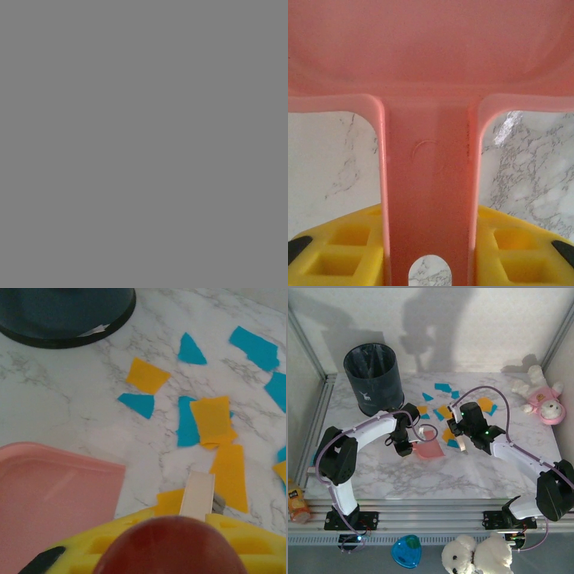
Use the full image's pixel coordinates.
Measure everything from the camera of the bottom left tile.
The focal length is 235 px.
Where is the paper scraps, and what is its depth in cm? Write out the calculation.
Pixel: (213, 419)
Endpoints: (197, 425), (230, 417)
Size in the image = sqrt((230 - 197)^2 + (425 - 417)^2) = 34 px
True size: about 4.5 cm
Distance from the camera = focal length * true size / size in the image = 235 * 4.5 / 34 = 31.1 cm
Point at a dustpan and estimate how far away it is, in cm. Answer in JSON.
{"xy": [47, 496], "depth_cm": 24.4}
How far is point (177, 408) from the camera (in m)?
0.312
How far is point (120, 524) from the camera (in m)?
0.078
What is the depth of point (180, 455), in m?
0.282
